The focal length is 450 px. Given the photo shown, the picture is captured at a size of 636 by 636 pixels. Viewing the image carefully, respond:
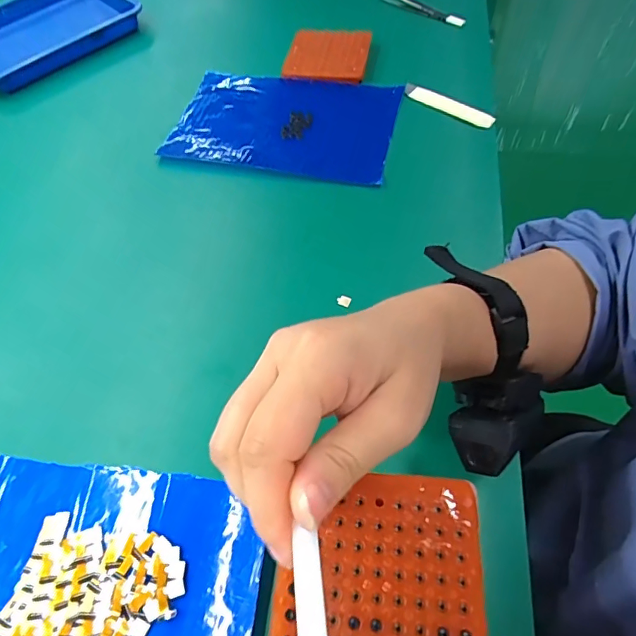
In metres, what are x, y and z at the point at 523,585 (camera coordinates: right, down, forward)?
(0.109, 0.142, 0.240)

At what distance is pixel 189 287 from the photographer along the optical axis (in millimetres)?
357

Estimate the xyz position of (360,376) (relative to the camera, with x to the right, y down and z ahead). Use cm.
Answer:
(1.5, 2.1, 15.8)

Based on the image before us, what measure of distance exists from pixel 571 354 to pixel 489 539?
0.119 m

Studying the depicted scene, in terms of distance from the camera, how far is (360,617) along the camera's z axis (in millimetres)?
178

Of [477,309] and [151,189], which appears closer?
[477,309]

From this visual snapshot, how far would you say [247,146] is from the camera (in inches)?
17.60

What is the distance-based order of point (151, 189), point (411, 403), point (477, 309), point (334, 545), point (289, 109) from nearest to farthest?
point (411, 403) → point (334, 545) → point (477, 309) → point (151, 189) → point (289, 109)

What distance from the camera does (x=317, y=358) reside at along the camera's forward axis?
154 mm

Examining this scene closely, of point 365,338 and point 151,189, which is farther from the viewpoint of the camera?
point 151,189

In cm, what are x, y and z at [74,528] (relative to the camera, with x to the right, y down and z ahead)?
(-14.5, 12.5, 26.9)

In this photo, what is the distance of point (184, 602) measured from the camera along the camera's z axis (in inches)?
9.75

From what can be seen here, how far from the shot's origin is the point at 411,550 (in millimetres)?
190

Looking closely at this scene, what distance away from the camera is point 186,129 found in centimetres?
46.7

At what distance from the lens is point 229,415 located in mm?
160

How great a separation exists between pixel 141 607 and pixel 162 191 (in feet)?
1.089

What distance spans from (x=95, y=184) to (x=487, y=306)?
1.243ft

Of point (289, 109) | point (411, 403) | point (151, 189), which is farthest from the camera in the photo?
point (289, 109)

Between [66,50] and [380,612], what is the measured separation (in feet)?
2.143

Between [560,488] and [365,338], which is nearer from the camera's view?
[365,338]

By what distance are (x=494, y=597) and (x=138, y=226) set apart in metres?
0.375

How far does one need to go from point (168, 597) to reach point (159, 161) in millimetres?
371

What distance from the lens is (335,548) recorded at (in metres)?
0.193
